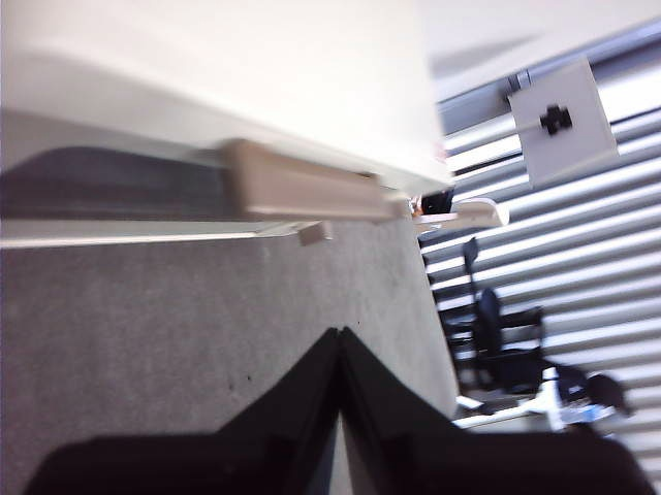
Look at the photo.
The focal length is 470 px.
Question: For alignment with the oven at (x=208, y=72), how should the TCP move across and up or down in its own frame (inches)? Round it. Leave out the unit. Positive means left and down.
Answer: 2, -3

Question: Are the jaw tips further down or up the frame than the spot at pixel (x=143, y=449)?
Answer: up

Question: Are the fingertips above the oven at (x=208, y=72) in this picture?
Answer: no

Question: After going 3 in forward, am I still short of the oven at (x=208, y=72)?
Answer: no

